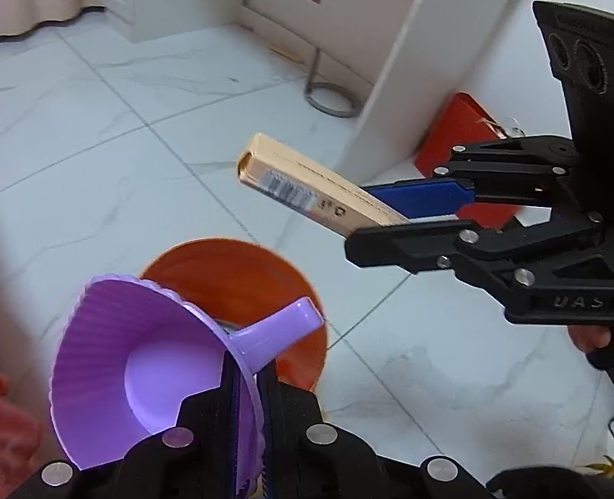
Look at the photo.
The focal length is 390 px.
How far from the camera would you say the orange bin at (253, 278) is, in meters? around 0.492 meters
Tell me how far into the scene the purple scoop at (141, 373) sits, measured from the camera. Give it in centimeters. around 12.6 centimeters
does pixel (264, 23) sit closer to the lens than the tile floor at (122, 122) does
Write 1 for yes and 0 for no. 0
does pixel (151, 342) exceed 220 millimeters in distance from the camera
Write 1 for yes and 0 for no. 0
